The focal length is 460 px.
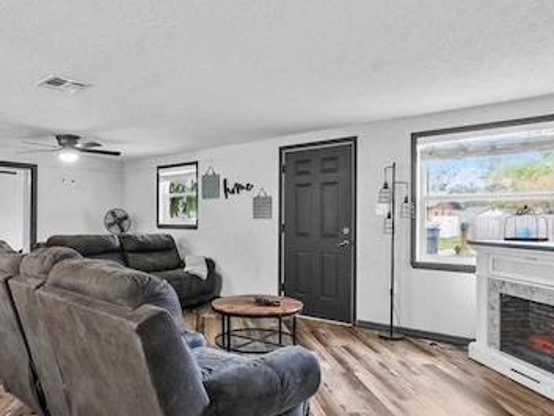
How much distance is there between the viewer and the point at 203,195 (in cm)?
695

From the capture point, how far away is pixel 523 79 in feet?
12.0

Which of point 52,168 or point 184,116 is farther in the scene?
point 52,168

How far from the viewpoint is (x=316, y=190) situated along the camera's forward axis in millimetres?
5653

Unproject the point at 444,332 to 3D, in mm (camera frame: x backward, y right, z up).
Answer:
(-4700, 1605, -1209)

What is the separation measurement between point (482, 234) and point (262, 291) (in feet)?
9.52

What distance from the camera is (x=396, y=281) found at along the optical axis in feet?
16.4

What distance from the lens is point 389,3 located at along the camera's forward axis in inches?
91.9

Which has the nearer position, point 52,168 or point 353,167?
point 353,167

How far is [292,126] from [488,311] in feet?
8.79

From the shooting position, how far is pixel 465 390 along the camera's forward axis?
3404 mm

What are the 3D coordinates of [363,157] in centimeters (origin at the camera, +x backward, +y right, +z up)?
(-525, 92, 55)

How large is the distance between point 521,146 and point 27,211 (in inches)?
254

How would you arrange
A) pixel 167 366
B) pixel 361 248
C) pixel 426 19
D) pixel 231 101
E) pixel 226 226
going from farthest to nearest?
1. pixel 226 226
2. pixel 361 248
3. pixel 231 101
4. pixel 426 19
5. pixel 167 366

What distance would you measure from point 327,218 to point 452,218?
1.37 metres

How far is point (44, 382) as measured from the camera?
2.28 meters

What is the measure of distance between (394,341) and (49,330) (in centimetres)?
352

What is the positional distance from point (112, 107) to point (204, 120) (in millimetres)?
1020

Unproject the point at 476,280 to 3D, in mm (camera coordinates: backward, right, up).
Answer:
(-4293, 1728, -639)

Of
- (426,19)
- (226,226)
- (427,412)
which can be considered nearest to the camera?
(426,19)

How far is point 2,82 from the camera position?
3351 mm

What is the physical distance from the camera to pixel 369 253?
17.0ft
